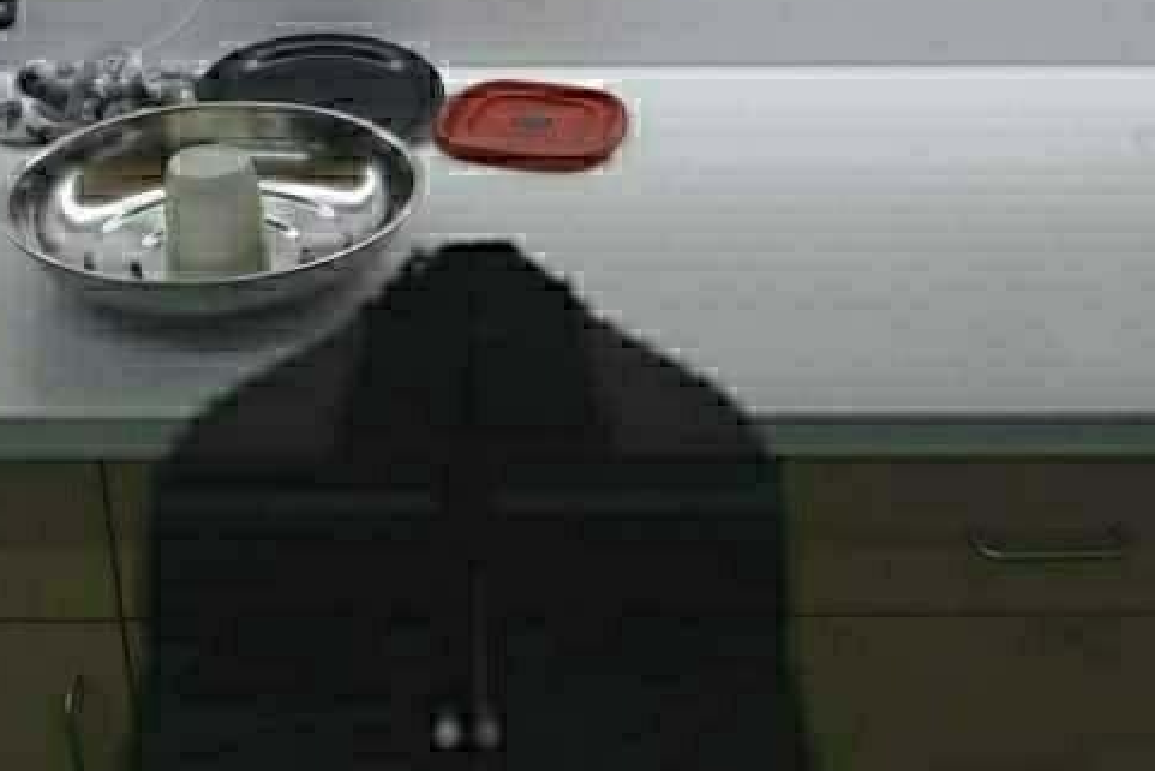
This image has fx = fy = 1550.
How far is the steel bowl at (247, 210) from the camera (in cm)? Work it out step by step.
Real size ~ 28.2 cm
Edges: (1, 210), (411, 210)
Apparent size = 411 - 1 = 410 px
Distance = focal length * real size / apparent size = 1550 * 28.2 / 410 = 106.6 cm
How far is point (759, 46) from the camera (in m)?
1.454
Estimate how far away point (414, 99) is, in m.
1.349
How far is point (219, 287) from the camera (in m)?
0.968
